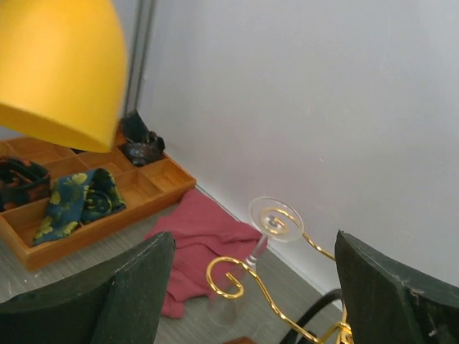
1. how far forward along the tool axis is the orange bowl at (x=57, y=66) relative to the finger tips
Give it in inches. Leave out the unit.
3.2
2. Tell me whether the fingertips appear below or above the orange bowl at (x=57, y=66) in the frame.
below
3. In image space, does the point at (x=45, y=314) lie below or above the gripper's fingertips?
below
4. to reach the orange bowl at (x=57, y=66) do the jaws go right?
no
